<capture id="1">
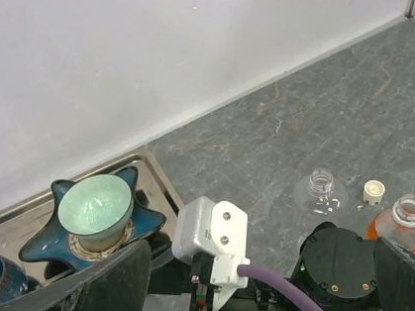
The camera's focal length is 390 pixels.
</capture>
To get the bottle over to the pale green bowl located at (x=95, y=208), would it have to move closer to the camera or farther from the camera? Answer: Farther.
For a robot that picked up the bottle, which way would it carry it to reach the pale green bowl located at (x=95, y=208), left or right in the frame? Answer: Left.
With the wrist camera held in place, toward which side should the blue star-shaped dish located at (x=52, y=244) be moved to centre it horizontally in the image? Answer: Right.
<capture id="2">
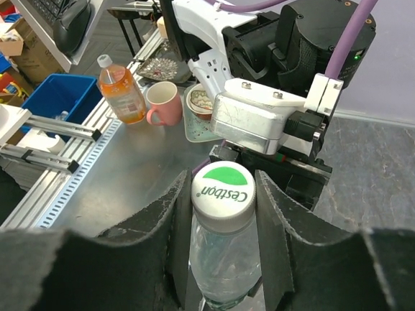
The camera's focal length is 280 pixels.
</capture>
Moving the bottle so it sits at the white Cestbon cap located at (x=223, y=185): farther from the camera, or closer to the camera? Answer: Closer.
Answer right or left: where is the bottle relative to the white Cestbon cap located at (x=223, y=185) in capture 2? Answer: Left.
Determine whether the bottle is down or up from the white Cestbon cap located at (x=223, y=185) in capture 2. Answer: Up.
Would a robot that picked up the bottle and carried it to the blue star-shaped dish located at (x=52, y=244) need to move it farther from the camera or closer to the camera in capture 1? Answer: Farther.
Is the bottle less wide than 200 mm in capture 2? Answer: Yes.
